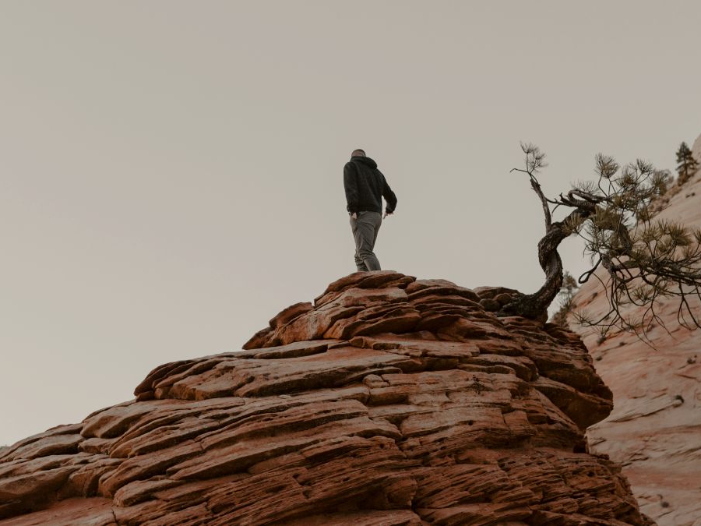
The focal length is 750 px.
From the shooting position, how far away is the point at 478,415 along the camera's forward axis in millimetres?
12044

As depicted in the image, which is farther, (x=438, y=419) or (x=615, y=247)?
(x=615, y=247)

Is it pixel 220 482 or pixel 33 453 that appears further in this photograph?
pixel 33 453

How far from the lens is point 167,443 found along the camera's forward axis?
10451 mm

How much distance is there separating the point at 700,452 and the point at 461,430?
57.3 feet

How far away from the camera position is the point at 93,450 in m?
11.5

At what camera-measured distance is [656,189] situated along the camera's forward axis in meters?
15.4

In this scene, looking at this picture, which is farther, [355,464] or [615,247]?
[615,247]

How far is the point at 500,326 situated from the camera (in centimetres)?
1513

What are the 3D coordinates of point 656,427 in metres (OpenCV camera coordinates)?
(11.25, 6.03, 27.36)

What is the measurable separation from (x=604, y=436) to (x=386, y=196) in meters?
15.4

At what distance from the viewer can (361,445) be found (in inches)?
414

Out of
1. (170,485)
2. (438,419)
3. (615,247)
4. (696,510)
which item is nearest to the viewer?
(170,485)

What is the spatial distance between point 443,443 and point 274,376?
9.19ft

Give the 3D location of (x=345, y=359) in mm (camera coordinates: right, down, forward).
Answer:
(-85, 1620, 12532)

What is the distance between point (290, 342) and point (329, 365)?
2.71 metres

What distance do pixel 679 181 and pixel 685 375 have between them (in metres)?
27.1

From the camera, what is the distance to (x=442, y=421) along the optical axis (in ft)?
38.3

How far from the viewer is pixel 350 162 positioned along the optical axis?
56.2 ft

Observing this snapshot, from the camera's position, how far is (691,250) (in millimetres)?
15393

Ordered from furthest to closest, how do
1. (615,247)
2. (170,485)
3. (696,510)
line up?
(696,510)
(615,247)
(170,485)

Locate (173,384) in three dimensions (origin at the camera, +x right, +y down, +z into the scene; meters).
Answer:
(-2.92, 2.01, 12.34)

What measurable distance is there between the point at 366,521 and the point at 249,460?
5.74 ft
